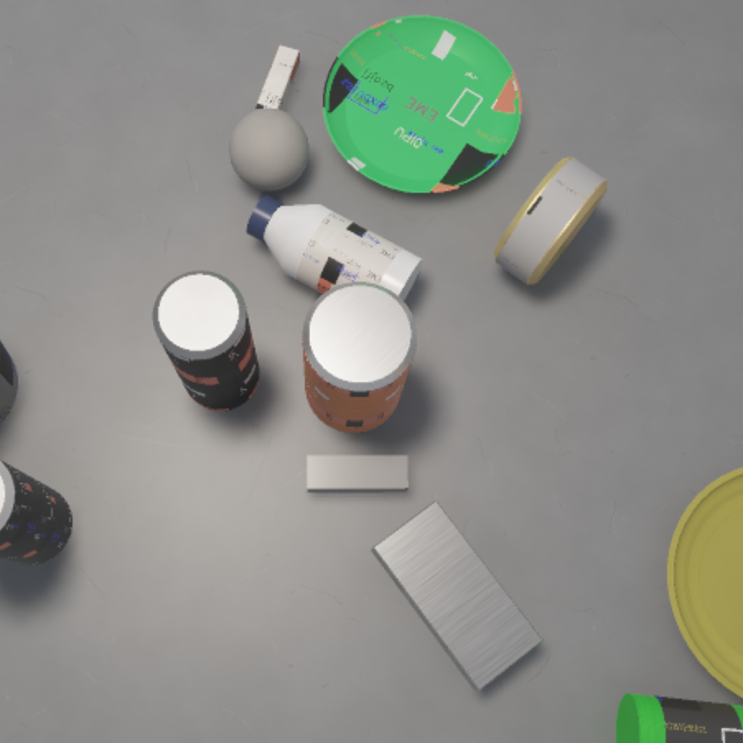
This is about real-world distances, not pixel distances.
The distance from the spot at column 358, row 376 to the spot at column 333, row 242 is 5.2 inches.
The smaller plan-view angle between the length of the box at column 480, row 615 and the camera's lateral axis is 53 degrees.
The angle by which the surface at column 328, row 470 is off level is 0 degrees.
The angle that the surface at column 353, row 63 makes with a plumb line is 53 degrees.
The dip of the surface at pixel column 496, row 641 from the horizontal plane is 0 degrees.
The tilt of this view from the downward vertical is 16 degrees.
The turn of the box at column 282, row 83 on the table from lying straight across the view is 73 degrees.
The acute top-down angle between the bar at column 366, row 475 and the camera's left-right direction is 1 degree.
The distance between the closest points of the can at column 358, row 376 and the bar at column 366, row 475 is 0.7 inches.
